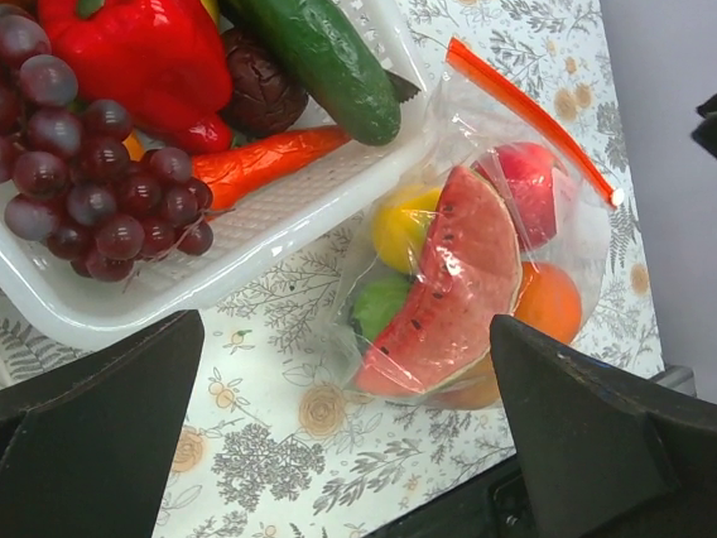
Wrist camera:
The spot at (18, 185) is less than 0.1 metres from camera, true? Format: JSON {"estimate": false}
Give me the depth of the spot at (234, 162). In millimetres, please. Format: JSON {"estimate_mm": 310}
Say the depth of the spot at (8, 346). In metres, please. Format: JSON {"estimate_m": 0.277}
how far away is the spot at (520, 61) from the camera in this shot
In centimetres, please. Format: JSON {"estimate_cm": 53.6}
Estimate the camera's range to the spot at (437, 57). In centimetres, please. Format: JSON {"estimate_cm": 47.1}
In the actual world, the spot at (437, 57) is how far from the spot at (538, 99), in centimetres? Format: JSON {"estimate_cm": 14.6}
